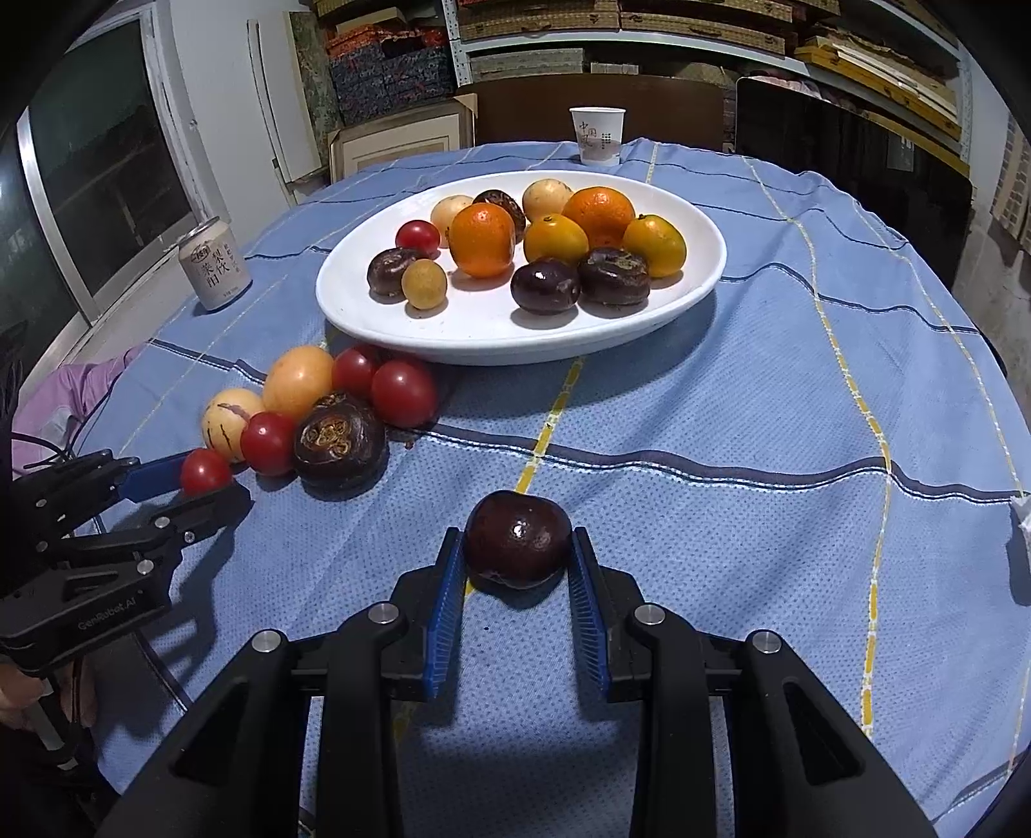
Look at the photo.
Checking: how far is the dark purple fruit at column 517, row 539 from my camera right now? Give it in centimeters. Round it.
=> Roughly 11 cm from the viewpoint.
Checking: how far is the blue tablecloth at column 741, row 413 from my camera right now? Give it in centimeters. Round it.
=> Roughly 16 cm from the viewpoint.
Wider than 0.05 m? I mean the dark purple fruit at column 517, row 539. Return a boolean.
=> false
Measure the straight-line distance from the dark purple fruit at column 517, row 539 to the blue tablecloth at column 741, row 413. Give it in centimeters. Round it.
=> approx 12 cm
